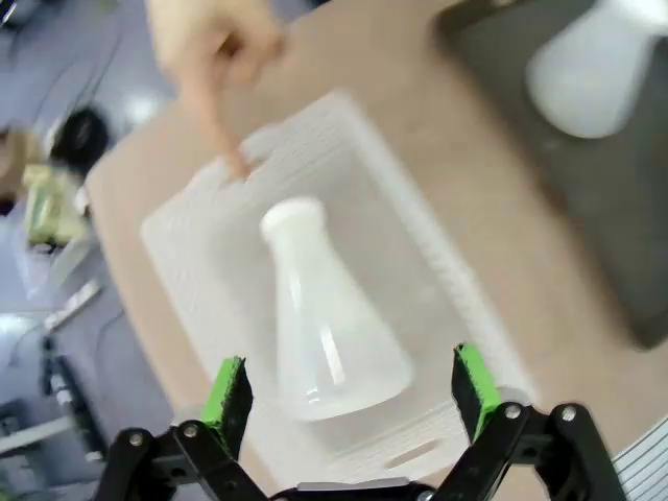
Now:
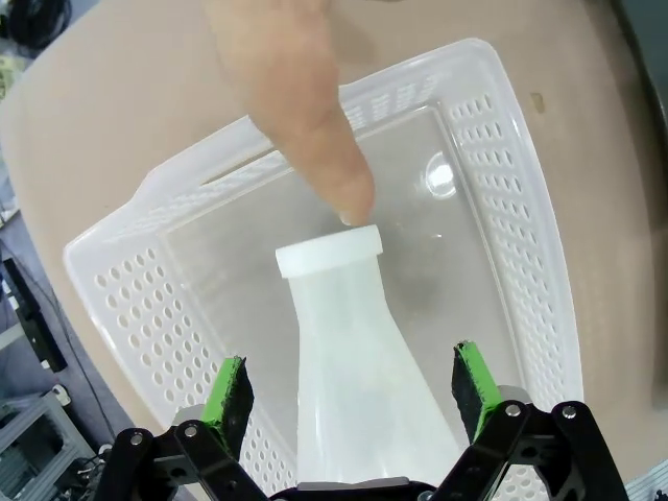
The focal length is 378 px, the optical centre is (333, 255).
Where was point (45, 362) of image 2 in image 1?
[90, 454]
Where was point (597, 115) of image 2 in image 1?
[461, 120]
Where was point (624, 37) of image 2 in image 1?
[475, 65]
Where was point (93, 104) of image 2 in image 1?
[159, 167]
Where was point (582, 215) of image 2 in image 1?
[466, 185]
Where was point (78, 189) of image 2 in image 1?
[148, 219]
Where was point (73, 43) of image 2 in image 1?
[145, 131]
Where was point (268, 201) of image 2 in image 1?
[263, 209]
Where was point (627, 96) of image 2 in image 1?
[484, 101]
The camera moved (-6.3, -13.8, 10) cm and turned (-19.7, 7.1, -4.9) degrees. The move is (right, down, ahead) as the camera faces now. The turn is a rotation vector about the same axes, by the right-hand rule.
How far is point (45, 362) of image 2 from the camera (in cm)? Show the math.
Match in image 1: (90, 454)
Lens distortion: too large to triangulate
Estimated depth ≈ 133.0 cm
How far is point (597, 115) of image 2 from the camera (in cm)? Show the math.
Match in image 1: (461, 120)
Lens distortion: too large to triangulate
Estimated depth ≈ 17.9 cm
